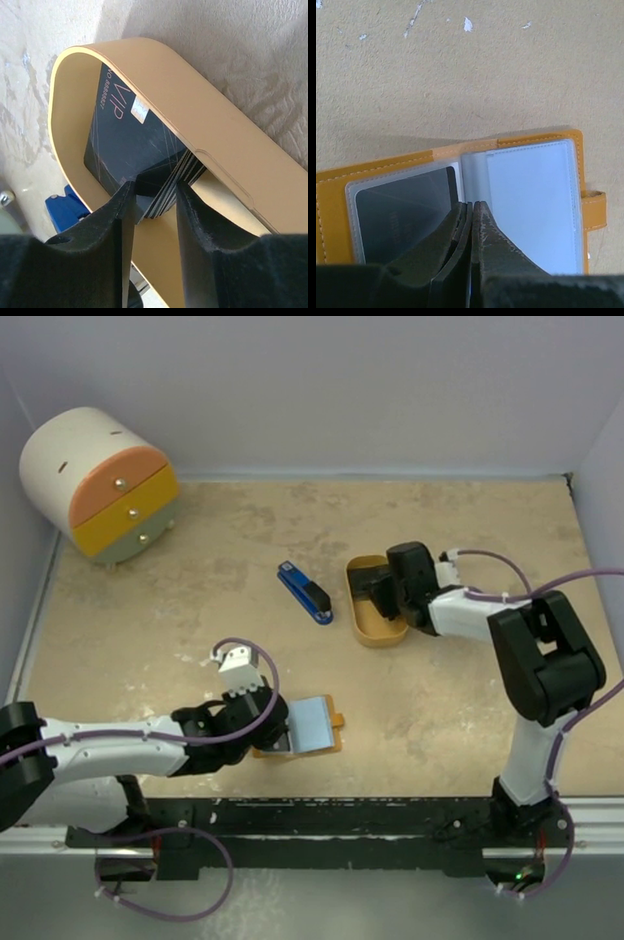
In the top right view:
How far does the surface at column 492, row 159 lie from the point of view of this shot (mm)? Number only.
162
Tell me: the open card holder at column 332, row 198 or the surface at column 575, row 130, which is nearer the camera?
open card holder at column 332, row 198
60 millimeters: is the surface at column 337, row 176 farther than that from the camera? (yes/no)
Yes.
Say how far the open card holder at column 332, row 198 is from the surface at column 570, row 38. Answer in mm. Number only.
159
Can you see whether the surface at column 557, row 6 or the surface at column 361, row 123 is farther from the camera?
surface at column 557, row 6
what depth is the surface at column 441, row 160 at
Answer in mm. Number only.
152
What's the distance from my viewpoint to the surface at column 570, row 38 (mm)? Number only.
198
